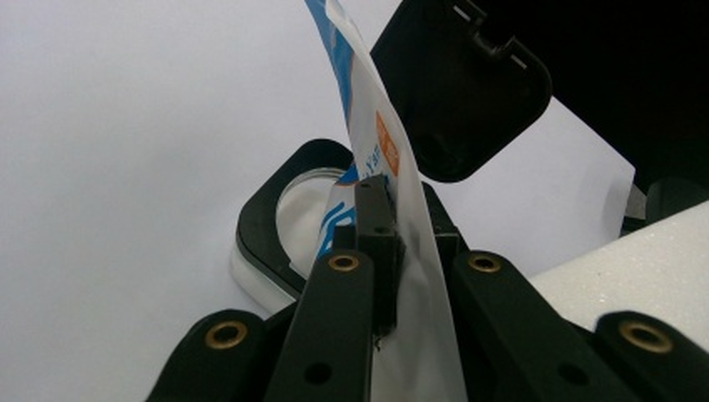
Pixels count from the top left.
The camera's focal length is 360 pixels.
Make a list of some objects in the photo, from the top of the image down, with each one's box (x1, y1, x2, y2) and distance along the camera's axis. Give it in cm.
black plastic part: [371, 0, 552, 183], 15.7 cm
black plastic part: [236, 139, 353, 298], 15.4 cm
black plastic part: [354, 174, 405, 337], 10.1 cm
black plastic part: [645, 178, 709, 224], 33.6 cm
black plastic part: [264, 250, 375, 402], 6.5 cm
black plastic part: [451, 251, 637, 400], 6.3 cm
black plastic part: [147, 310, 266, 402], 6.6 cm
black plastic part: [594, 312, 709, 402], 6.6 cm

